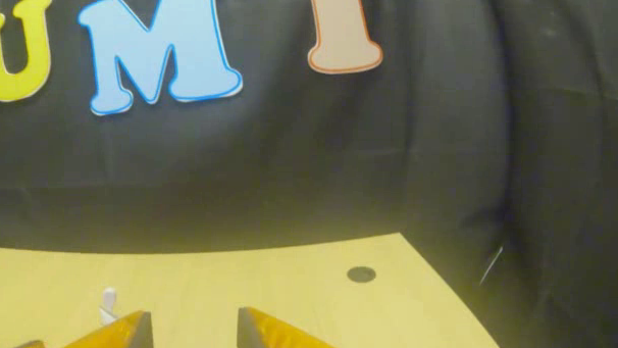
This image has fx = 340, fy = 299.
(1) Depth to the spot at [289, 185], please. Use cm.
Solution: It's about 65.1 centimetres away.
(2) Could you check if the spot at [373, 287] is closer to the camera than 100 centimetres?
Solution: yes
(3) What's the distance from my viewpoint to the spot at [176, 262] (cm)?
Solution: Around 57.1 centimetres.
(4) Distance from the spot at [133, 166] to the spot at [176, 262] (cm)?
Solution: They're about 25.1 centimetres apart.
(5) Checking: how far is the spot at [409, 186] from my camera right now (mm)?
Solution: About 680 millimetres from the camera.
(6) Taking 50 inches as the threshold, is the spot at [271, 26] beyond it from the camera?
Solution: no
